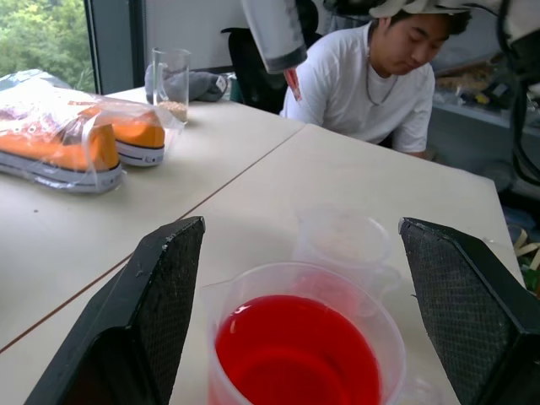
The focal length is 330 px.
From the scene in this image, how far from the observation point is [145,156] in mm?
433

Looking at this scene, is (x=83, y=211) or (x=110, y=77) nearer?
(x=83, y=211)

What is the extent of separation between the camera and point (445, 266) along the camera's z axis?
0.077 metres

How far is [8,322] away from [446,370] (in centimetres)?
29.1

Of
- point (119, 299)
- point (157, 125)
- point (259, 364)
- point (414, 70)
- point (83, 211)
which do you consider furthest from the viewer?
point (414, 70)

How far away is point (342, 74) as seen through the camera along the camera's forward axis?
0.913 metres

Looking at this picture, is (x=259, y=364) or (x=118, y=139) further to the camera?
(x=118, y=139)

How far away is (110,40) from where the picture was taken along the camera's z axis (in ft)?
3.230

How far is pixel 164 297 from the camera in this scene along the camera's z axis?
0.069 meters

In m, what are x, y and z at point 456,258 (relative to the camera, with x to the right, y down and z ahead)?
(0.041, 0.012, 0.072)

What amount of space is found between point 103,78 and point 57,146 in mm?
803

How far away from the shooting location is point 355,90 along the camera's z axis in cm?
93.3

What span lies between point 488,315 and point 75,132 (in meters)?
0.428

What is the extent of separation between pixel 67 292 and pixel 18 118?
0.271 m

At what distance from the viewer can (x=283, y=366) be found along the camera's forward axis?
0.202m

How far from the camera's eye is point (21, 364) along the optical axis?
0.722 feet

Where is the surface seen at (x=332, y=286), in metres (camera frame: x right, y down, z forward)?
(0.036, 0.049, 0.199)

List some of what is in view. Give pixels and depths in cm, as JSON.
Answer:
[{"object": "person", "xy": [371, 76], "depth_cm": 92.5}]
